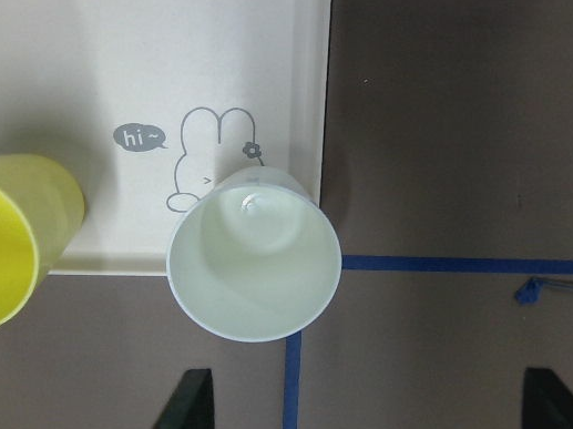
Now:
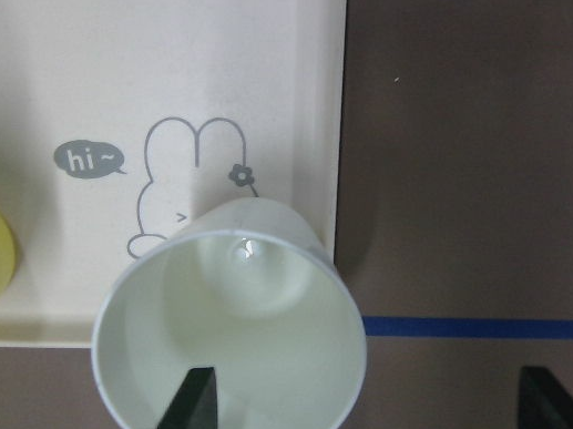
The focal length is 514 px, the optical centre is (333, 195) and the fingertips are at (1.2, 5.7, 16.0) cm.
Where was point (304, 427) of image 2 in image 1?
[297, 316]
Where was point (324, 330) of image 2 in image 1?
[314, 257]
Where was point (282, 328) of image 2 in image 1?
[283, 260]
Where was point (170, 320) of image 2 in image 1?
[206, 253]
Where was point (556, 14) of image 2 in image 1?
[482, 35]
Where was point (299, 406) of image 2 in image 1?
[295, 304]
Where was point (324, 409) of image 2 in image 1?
[311, 304]
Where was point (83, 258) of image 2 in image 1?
[134, 211]
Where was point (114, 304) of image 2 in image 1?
[175, 243]
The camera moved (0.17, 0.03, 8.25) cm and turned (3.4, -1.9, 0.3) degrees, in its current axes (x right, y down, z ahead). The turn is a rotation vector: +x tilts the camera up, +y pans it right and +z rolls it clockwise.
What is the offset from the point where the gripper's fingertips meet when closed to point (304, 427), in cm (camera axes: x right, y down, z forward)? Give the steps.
Same point in image 1: (297, 316)
Lens distortion: small
Without the rotation = (297, 316) rotated by (-3.4, 1.9, -0.3) degrees = (314, 349)
Disparity in y = 349 - 427 = -78 px
Pixels from centre = 349 - 195 = 154 px
Depth = (focal length * move down - pixels from centre * move ahead) / disparity = (514 * 0.03 - 154 * 8.25) / (-78) = (15.42 - 1270.5) / (-78) = -1255.08 / (-78) = 16.1 cm
Right of the camera = (x - centre x) * depth / focal length = (304 - 333) * 16.1 / 514 = -0.9 cm
Down from the camera = (y - centre y) * depth / focal length = (427 - 195) * 16.1 / 514 = 7.3 cm
From the fingertips = (right, down, depth) - fingertips = (-0.9, 7.3, 16.1) - (1.2, 5.7, 16.0) = (-2.1, 1.6, 0.1) cm
Would closing now pinch that exact spot? maybe
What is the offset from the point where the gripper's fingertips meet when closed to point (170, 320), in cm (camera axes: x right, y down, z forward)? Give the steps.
Same point in image 1: (206, 253)
Lens distortion: small
Without the rotation = (206, 253) rotated by (-3.4, 1.9, -0.3) degrees = (223, 284)
Disparity in x = 223 - 170 = 53 px
Pixels from centre = 223 - 333 = -110 px
Depth = (focal length * move right - pixels from centre * move ahead) / disparity = (514 * 0.17 - (-110) * 8.25) / 53 = (87.38 - (-907.5)) / 53 = 994.88 / 53 = 18.8 cm
Right of the camera = (x - centre x) * depth / focal length = (170 - 333) * 18.8 / 514 = -6.0 cm
Down from the camera = (y - centre y) * depth / focal length = (320 - 195) * 18.8 / 514 = 4.6 cm
From the fingertips = (right, down, depth) - fingertips = (-6.0, 4.6, 18.8) - (1.2, 5.7, 16.0) = (-7.2, -1.1, 2.8) cm
Would closing now pinch that exact spot? no
